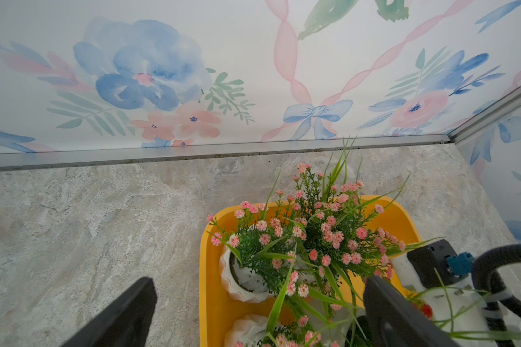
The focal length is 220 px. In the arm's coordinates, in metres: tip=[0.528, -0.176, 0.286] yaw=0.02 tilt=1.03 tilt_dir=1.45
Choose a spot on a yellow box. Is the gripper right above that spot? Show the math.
Yellow box: at (223, 310)
Where the gripper would land: (219, 297)
Gap right in the image ~ 0.007 m
Gap up in the image ~ -0.014 m
Image right, in the arm's axes = (cos(yaw), sin(yaw)) = (cos(0.02), sin(0.02)) = (1.000, 0.020)
Image up, in the arm's axes = (-sin(yaw), cos(yaw)) = (-0.020, 1.000)
Move = gap right * image right + gap up * image up = 0.007 * (1.000, 0.020) + (-0.014) * (-0.020, 1.000) = (0.007, -0.014) m
New position = tip + move = (0.528, -0.176) + (0.007, -0.014) = (0.535, -0.190) m
Length of the move = sqrt(0.007**2 + (-0.014)**2) = 0.016 m
Lined up (within 0.02 m)? 0.016 < 0.02, so yes
